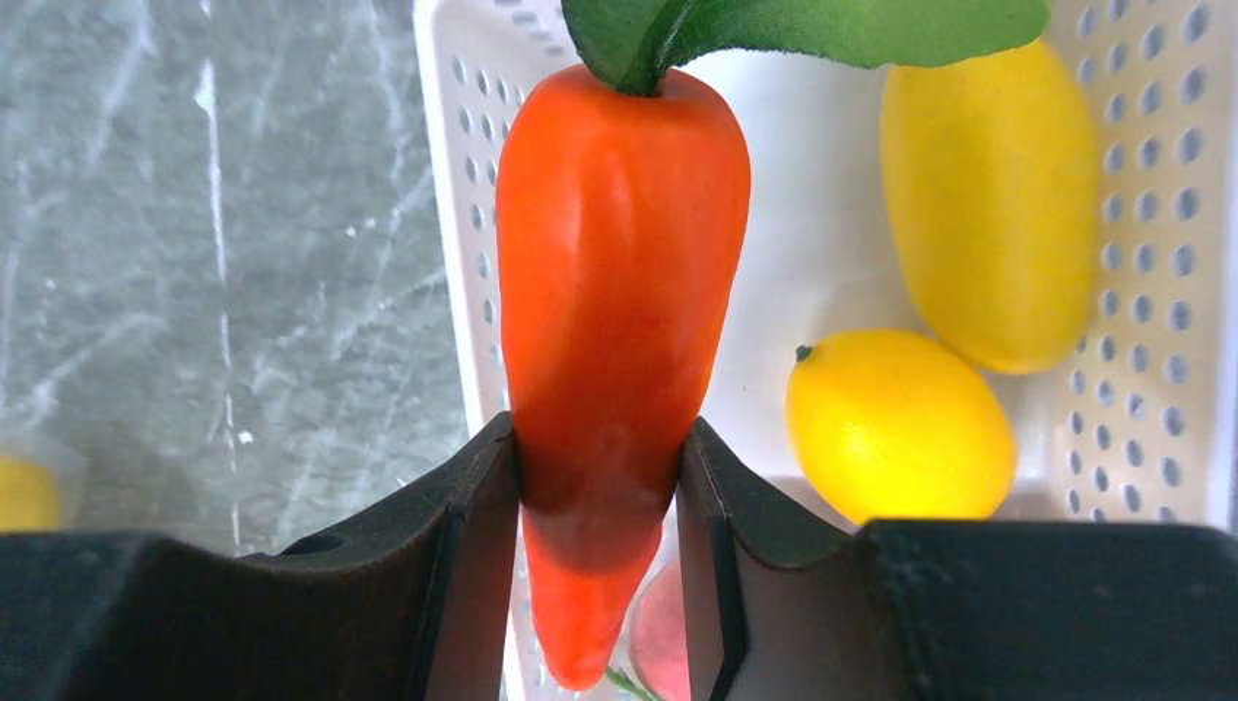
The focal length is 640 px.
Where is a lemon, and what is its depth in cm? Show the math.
Location: (898, 424)
Edges: (788, 430), (1006, 419)
Span in pixels = √((1006 − 788)² + (430 − 419)²) = 218 px
Actual span ≈ 7.0 cm
Distance from the camera = focal length × actual span / span in pixels = 640 × 7.0 / 218 = 20.6 cm
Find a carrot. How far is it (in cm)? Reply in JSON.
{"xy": [621, 307], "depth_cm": 9.7}
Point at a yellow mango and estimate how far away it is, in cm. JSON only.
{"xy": [993, 197], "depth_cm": 18.7}
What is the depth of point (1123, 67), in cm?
18.8
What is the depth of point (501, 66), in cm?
21.3
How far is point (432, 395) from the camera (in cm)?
29.3
